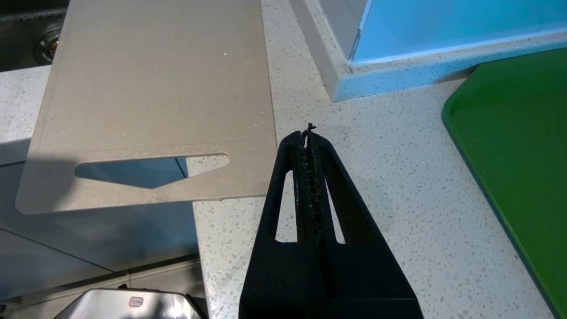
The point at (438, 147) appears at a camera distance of 13.7 inches.
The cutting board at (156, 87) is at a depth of 13.9 inches.
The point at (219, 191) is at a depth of 11.9 inches.
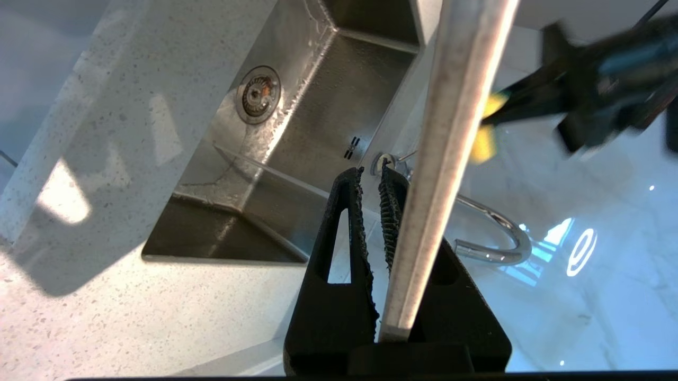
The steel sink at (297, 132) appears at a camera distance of 27.4 inches.
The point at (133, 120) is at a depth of 9.7 inches.
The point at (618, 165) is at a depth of 24.6 inches.
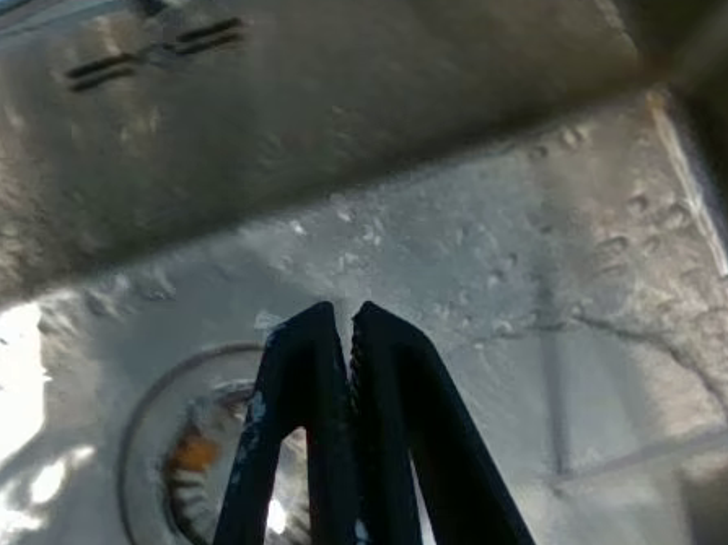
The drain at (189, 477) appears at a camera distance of 18.2 inches.
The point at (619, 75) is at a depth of 19.4 inches.
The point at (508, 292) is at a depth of 19.5 inches.
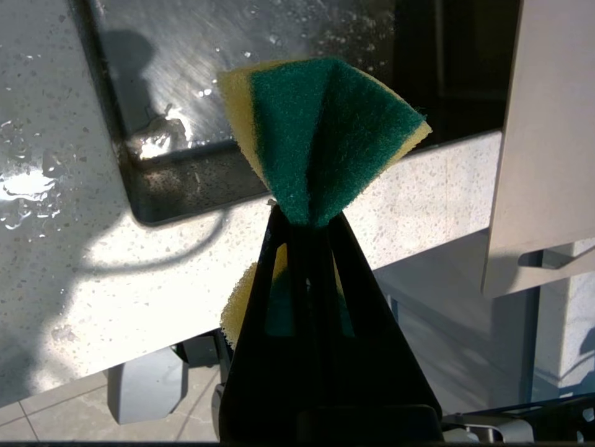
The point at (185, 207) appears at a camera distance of 12.9 inches.
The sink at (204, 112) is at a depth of 19.5 inches.
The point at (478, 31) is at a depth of 22.4 inches.
